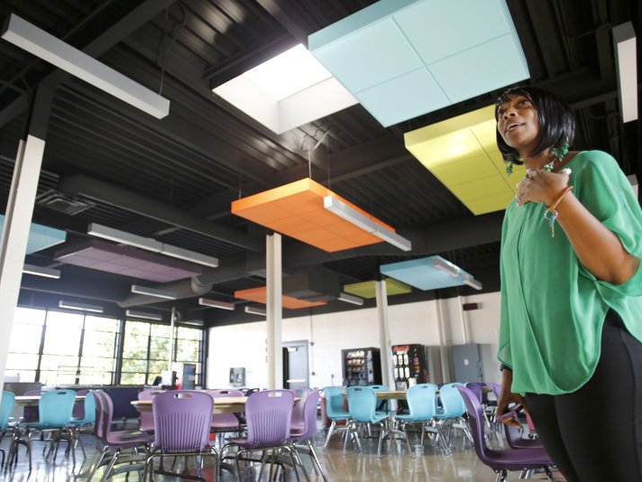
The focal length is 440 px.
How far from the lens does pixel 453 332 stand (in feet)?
44.5

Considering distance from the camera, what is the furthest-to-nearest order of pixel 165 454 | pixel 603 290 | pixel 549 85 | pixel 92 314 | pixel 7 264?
pixel 92 314 > pixel 549 85 > pixel 7 264 > pixel 165 454 > pixel 603 290

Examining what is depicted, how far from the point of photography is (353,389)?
6397 millimetres

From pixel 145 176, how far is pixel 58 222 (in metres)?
3.31

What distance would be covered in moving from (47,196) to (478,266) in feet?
36.4

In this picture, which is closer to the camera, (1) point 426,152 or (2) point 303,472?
(2) point 303,472

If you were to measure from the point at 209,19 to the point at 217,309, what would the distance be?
50.8 feet

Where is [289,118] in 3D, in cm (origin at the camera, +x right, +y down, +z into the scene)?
(-39, -152, 549)

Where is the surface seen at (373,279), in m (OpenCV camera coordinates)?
(1.62, 1.17, 13.43)

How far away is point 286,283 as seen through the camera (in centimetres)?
1213

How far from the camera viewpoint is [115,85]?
370cm

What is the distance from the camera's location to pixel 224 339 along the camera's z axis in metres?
18.1

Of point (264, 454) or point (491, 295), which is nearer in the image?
point (264, 454)

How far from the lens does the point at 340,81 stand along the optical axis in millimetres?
4040

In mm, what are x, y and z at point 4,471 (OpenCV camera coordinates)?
(-3659, 2669, 5179)

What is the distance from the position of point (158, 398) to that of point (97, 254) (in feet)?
22.3

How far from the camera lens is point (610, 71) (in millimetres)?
4703

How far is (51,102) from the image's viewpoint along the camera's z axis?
4.94 metres

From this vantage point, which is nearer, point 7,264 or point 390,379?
point 7,264

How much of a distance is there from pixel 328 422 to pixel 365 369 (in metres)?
4.35

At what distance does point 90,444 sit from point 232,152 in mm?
6312

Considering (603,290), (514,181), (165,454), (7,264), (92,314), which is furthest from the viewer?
(92,314)

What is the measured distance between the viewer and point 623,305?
0.63 m
